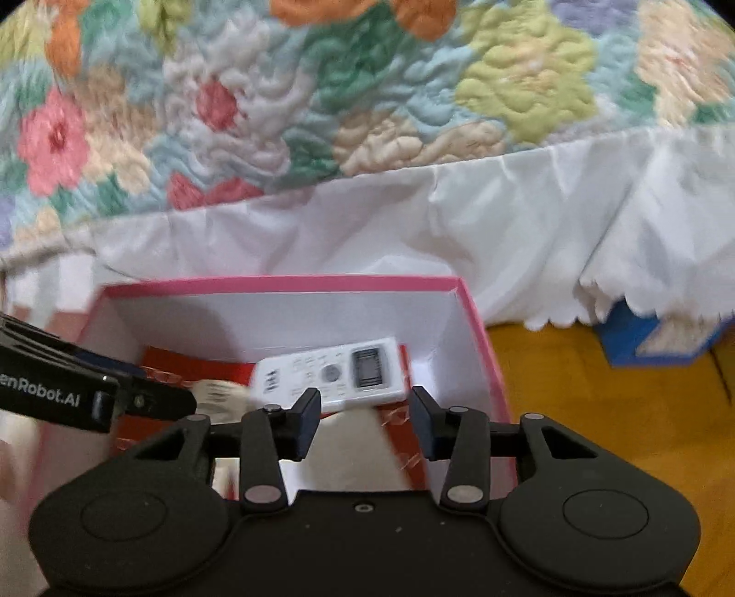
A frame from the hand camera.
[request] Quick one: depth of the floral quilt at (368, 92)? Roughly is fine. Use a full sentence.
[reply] The camera sees the floral quilt at (368, 92) at a depth of 19 cm.
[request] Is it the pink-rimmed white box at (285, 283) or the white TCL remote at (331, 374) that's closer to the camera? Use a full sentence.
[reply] Weighing the pink-rimmed white box at (285, 283) against the white TCL remote at (331, 374) for camera distance, the nearer is the pink-rimmed white box.
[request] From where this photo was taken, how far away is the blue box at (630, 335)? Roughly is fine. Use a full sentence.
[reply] The camera is separated from the blue box at (630, 335) by 29 cm.
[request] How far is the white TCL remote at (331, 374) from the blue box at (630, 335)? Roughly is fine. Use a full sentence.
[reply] The 3D distance between the white TCL remote at (331, 374) and the blue box at (630, 335) comes to 32 cm.
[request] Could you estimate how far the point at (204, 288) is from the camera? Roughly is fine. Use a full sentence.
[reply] The point at (204, 288) is at a depth of 23 cm.
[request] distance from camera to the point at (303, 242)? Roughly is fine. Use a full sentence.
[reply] Seen from the camera, the point at (303, 242) lies at a depth of 30 cm.
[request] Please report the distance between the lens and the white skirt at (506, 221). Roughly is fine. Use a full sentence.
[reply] From where the picture was taken, the white skirt at (506, 221) is about 26 cm away.
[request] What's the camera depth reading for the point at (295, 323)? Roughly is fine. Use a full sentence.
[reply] The point at (295, 323) is at a depth of 26 cm.
